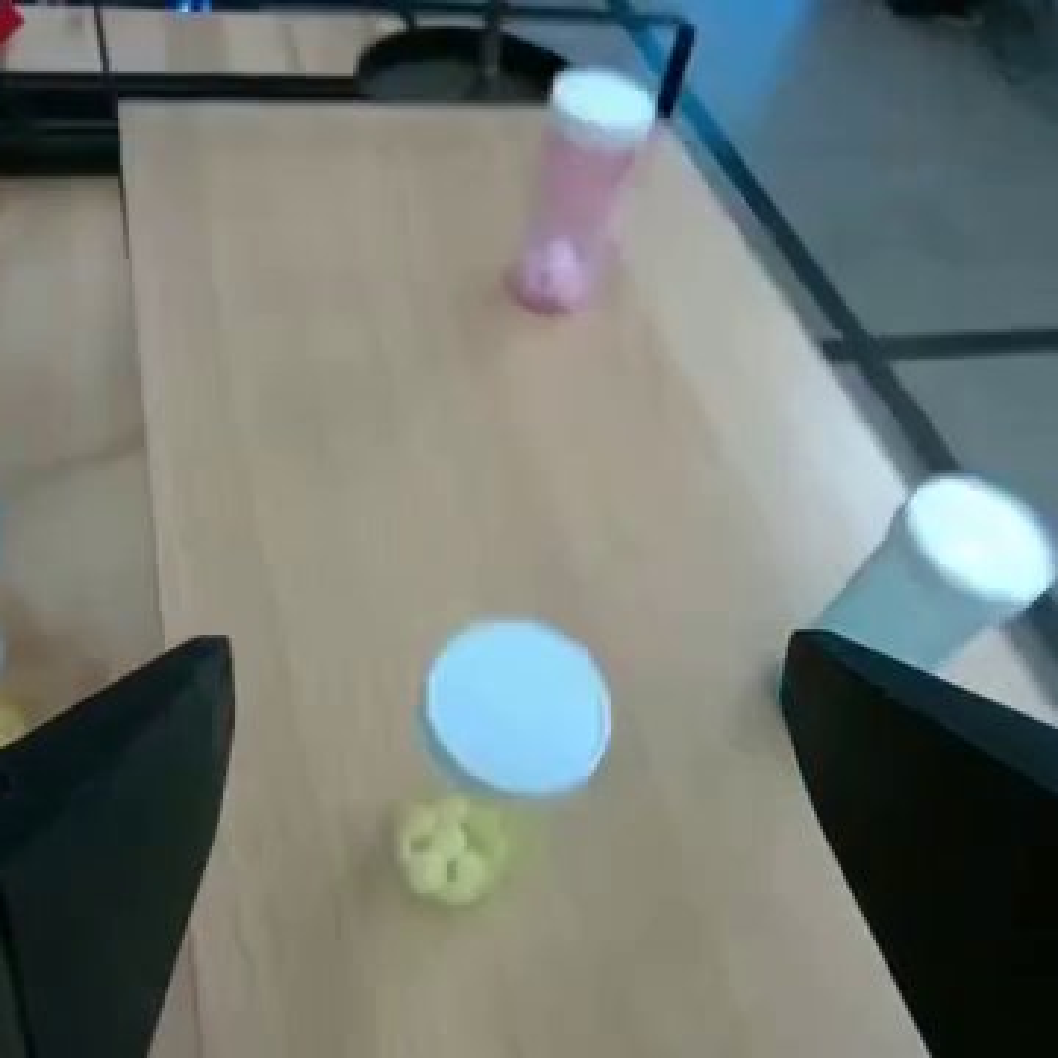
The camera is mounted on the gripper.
If a ripple spread out evenly in all directions from the camera, which object would it pass first, the pink bottle near 601,101 or the cap near 515,715? the cap
Using a depth slice that isolates whichever of the pink bottle near 601,101 and the cap near 515,715 is nearer, would the slice contain the cap near 515,715? yes
